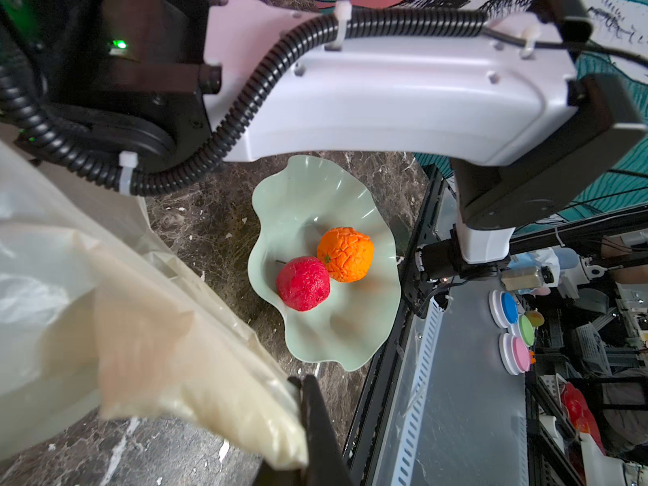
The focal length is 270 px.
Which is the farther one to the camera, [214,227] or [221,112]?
[214,227]

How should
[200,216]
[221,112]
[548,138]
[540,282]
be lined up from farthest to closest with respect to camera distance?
[540,282], [200,216], [548,138], [221,112]

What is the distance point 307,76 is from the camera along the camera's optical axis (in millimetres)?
110

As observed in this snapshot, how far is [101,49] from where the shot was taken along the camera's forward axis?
91mm

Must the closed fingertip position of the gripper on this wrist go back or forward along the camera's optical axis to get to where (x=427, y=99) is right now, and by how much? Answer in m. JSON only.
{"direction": "forward", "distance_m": 0.025}

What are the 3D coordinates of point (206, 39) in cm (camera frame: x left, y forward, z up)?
(4.5, 9.9, 7.3)

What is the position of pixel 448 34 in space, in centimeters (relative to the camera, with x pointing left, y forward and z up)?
(-5.2, 11.6, 8.2)

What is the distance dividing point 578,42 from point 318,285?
0.232m

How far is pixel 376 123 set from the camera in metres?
0.132

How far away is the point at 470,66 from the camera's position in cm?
11.8

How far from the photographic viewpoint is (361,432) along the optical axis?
13.78 inches

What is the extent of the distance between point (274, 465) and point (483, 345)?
69.7 cm

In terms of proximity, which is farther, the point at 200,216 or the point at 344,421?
the point at 344,421

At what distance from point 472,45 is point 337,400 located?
339 mm

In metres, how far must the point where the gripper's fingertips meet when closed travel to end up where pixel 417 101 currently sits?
0.119

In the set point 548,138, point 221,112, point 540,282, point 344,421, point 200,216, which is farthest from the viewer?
point 540,282

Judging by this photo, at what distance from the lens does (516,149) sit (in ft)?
0.489

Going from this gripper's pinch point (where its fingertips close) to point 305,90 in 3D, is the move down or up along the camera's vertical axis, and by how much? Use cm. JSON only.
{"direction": "up", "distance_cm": 10.8}

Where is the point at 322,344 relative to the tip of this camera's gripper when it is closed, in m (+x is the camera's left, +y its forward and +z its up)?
(-0.005, 0.184, -0.048)

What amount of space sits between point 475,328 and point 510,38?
0.624 m

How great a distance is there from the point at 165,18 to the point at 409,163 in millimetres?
604

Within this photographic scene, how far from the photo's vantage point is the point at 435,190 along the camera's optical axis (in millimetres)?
685

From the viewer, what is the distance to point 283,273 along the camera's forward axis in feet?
0.945

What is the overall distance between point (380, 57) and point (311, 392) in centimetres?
11.9

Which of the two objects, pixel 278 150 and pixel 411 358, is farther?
pixel 411 358

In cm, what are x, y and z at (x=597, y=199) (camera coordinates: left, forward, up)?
(-62.4, 67.7, 9.6)

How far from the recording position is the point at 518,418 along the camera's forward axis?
0.658m
